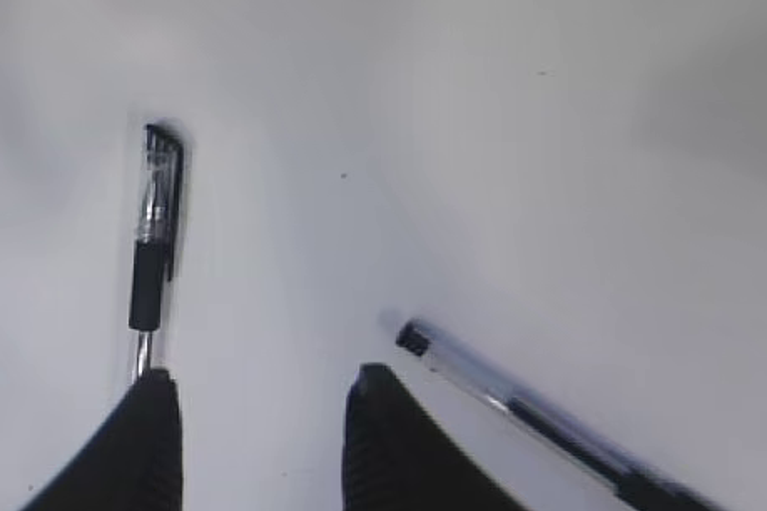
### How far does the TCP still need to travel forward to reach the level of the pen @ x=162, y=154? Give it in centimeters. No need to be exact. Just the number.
15

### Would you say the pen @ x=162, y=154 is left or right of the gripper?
left

